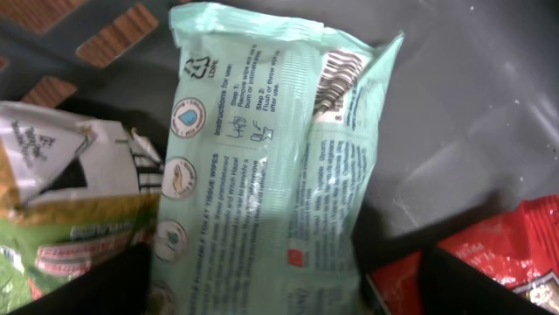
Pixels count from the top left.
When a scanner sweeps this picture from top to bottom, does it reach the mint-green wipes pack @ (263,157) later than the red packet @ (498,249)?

no

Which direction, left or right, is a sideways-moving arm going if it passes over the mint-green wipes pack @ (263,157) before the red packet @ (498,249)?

right

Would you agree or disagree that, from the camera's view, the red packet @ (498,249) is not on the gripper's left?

agree

